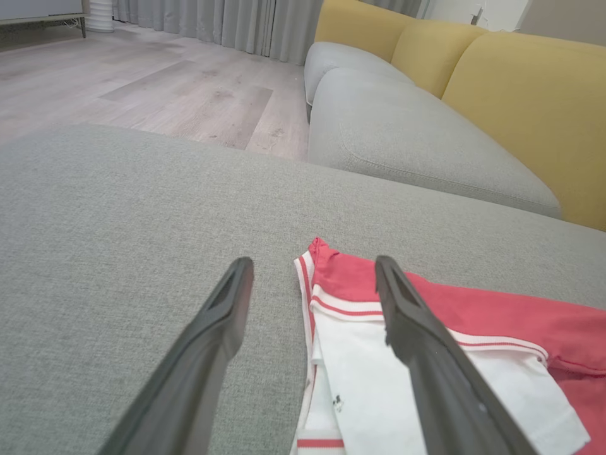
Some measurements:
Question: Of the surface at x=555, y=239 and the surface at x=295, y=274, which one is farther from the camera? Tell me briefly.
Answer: The surface at x=555, y=239 is further.

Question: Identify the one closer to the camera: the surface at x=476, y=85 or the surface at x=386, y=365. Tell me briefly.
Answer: The closer one is the surface at x=386, y=365.

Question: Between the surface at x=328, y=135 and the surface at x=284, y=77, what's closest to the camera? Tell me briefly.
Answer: The surface at x=328, y=135, it seems.

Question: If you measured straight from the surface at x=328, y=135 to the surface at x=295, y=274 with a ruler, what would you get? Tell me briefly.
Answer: The distance is about 601 millimetres.

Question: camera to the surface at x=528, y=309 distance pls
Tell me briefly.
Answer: I'd say 241 millimetres.

